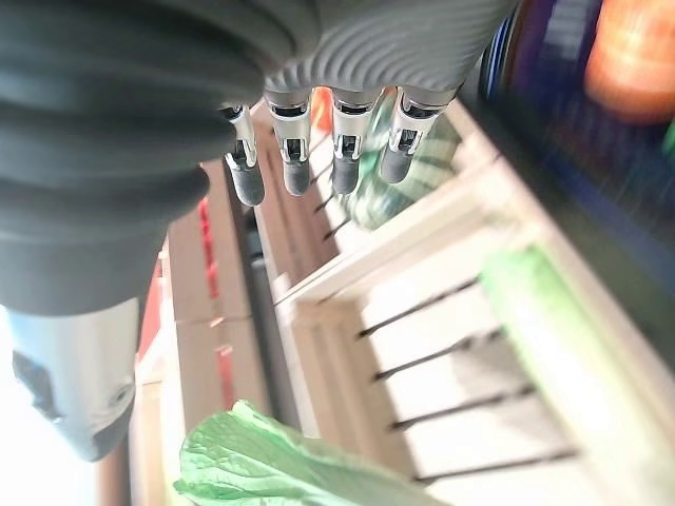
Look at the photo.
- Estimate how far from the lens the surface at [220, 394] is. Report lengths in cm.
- Roughly 48.6 centimetres.
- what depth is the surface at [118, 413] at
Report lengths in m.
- About 0.081 metres from the camera.
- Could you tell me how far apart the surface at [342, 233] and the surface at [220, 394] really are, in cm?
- It comes to 33.1 centimetres.
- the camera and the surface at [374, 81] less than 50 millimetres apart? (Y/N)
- N
